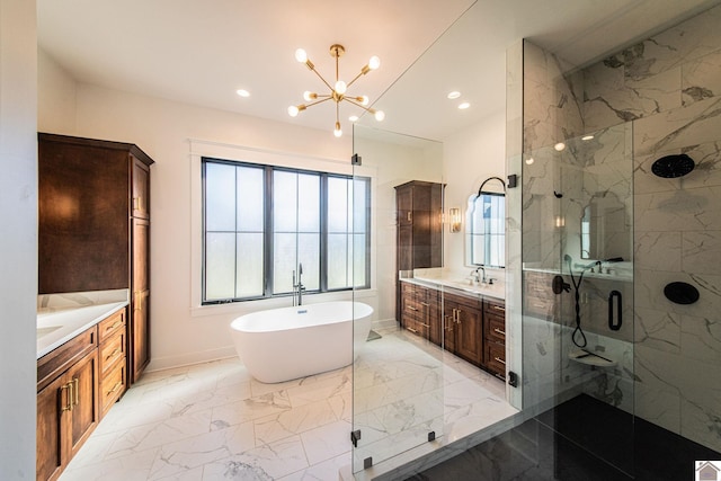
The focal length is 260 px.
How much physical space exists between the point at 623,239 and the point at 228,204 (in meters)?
3.83

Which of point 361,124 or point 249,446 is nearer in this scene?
point 249,446

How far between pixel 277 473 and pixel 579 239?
267 cm

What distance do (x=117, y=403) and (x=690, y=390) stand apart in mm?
4176

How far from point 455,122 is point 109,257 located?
348 centimetres

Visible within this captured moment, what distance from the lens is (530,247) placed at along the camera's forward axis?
1.97m

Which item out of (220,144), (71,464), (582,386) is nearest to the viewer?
(71,464)

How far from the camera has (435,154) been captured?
2.41 meters

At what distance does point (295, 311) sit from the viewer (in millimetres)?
3238

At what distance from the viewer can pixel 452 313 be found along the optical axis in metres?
2.60

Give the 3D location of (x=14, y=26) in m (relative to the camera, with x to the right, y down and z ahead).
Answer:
(-0.84, -0.52, 0.62)

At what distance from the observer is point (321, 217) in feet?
12.2

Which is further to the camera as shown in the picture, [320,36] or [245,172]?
[245,172]

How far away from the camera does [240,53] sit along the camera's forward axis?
2.15 meters

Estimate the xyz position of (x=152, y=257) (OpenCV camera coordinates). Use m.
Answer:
(-2.25, 0.18, 2.77)

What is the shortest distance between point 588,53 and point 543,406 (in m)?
2.66

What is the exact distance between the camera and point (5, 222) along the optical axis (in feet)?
1.91

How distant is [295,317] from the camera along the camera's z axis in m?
3.23

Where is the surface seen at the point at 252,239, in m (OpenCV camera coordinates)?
(-1.41, -0.01, 3.34)

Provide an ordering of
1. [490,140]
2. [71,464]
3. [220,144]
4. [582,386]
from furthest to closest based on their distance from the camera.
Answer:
[220,144] → [490,140] → [582,386] → [71,464]

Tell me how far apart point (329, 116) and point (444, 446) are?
3.45 m

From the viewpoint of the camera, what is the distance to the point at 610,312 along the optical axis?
1892 mm

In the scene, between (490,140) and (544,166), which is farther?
(490,140)
